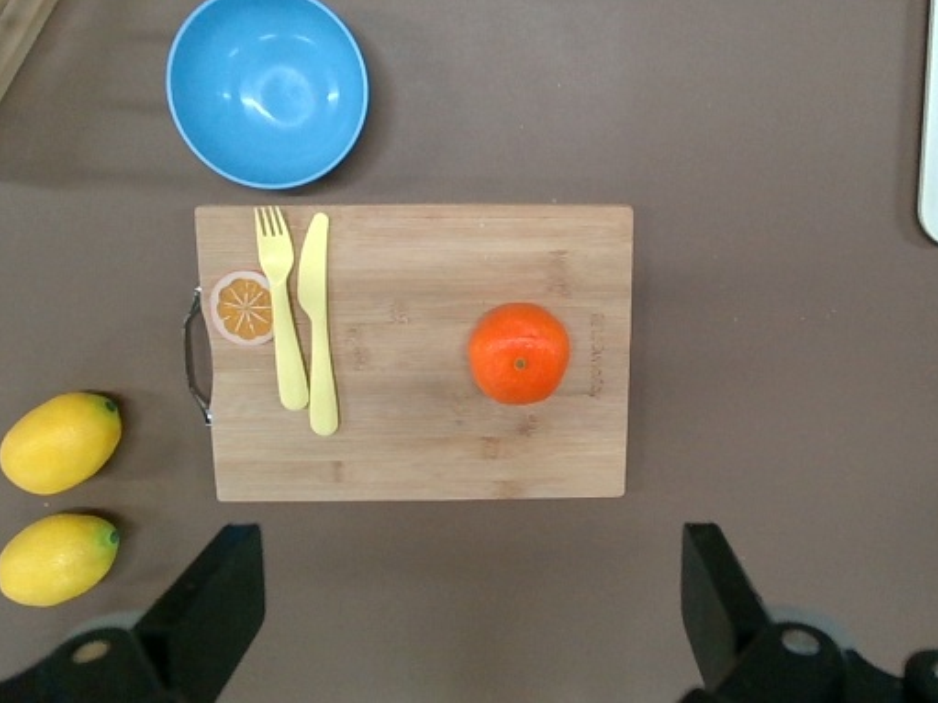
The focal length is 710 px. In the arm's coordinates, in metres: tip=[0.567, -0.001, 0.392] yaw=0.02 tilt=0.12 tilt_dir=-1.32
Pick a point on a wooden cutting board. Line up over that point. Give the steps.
Wooden cutting board: at (417, 270)
Where the gripper would land: (492, 253)
Offset right in the image: about -0.056 m
Offset up in the image: about -0.012 m
Image right, in the arm's axes = (cos(yaw), sin(yaw)) = (cos(0.02), sin(0.02)) = (1.000, 0.020)
Image up, in the arm's axes = (-sin(yaw), cos(yaw)) = (-0.020, 1.000)
Move = offset right * image right + offset up * image up = -0.056 * (1.000, 0.020) + (-0.012) * (-0.020, 1.000) = (-0.056, -0.013) m
Target = tip + move = (0.567, -0.001) + (-0.056, -0.013) = (0.511, -0.014) m
Distance to move = sqrt((-0.056)^2 + (-0.013)^2) = 0.057 m
Already lined up (within 0.02 m)? 0.057 >= 0.02, so no
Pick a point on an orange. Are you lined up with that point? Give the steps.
Orange: at (520, 345)
Where the gripper would land: (492, 253)
Offset right in the image: about 0.018 m
Offset up in the image: about -0.054 m
Image right, in the arm's axes = (cos(yaw), sin(yaw)) = (cos(0.02), sin(0.02)) = (1.000, 0.020)
Image up, in the arm's axes = (-sin(yaw), cos(yaw)) = (-0.020, 1.000)
Move = offset right * image right + offset up * image up = 0.018 * (1.000, 0.020) + (-0.054) * (-0.020, 1.000) = (0.019, -0.054) m
Target = tip + move = (0.567, -0.001) + (0.019, -0.054) = (0.586, -0.055) m
Distance to move = sqrt(0.019^2 + (-0.054)^2) = 0.057 m
Lined up (within 0.02 m)? 0.057 >= 0.02, so no
